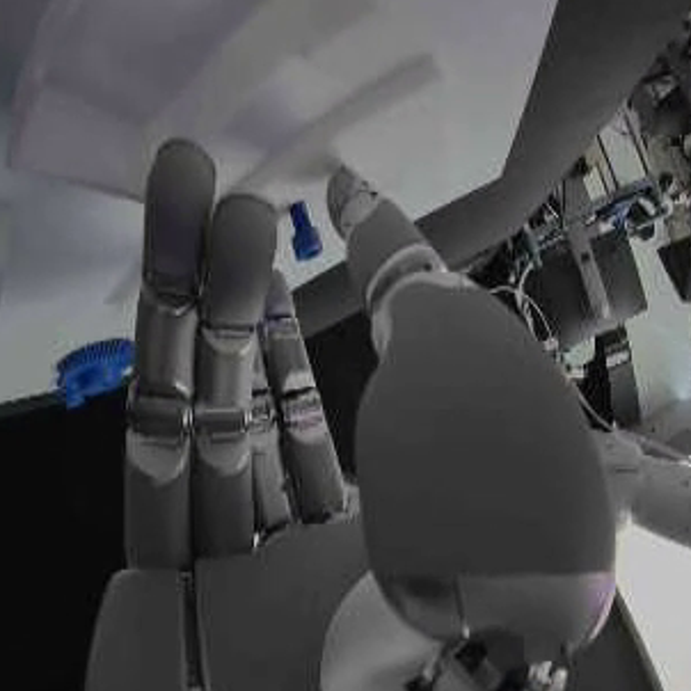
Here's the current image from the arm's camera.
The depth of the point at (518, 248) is 117.8 cm.
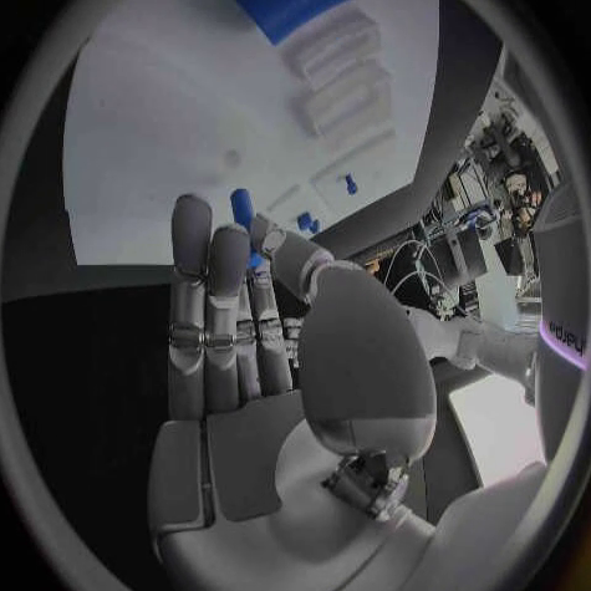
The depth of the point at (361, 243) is 57.9 cm.
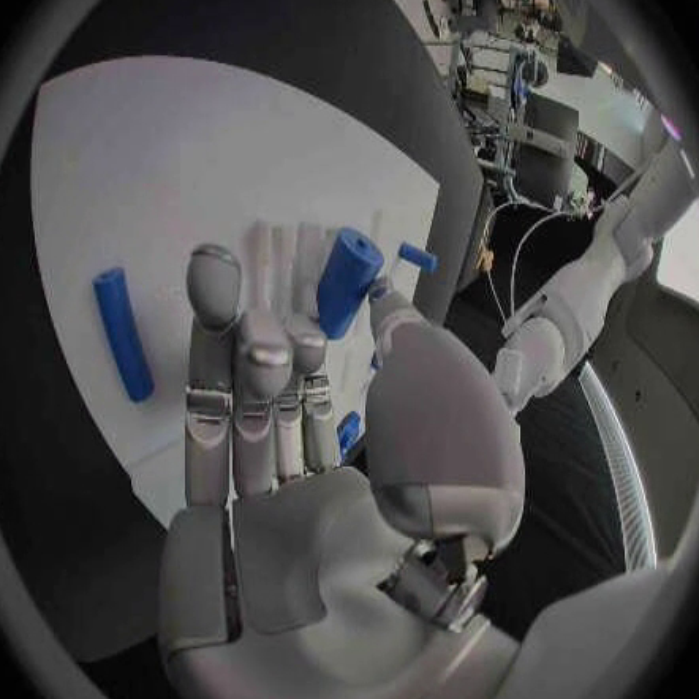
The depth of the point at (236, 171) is 8.5 cm.
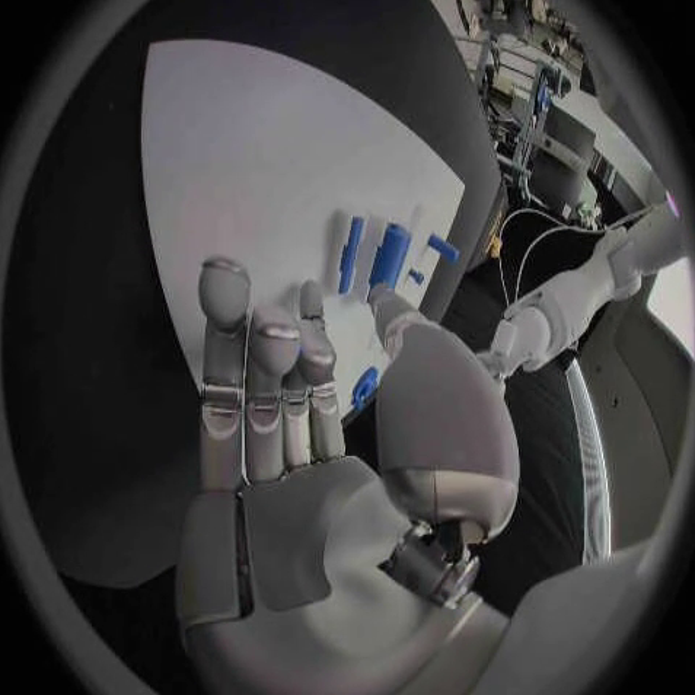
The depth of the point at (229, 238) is 8.7 cm.
